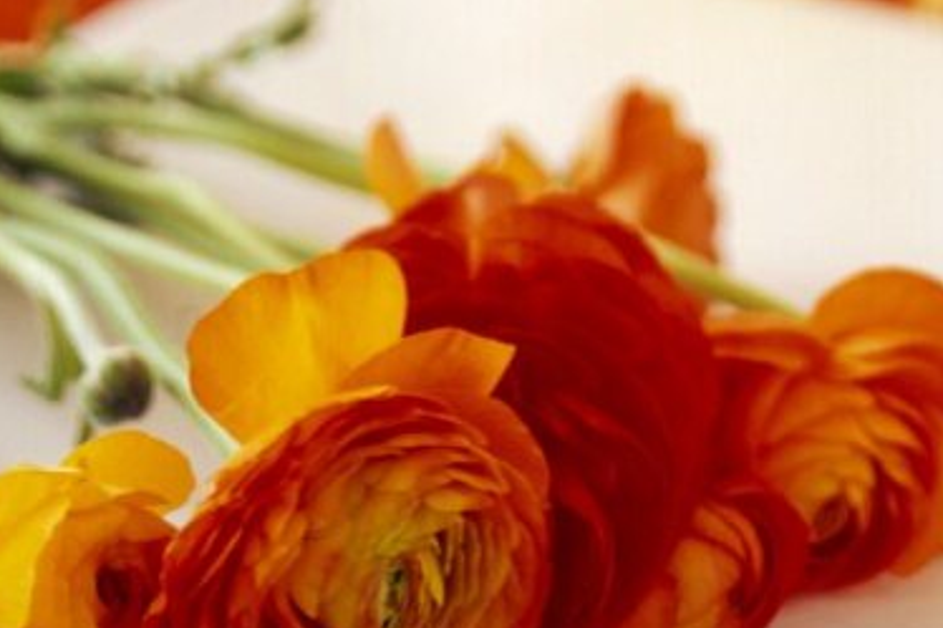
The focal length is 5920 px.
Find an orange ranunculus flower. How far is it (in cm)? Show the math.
Location: (576, 377)
Edge pixels: (497, 177), (651, 576)
Size in pixels = √((651 - 497)² + (576 - 177)²) = 428 px
Physical size ≈ 6.2 cm
Depth = focal length × physical size / size in pixels = 5920 × 6.2 / 428 = 85.8 cm
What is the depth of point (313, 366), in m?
0.840
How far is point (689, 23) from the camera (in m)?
1.161
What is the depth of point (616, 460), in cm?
84.8
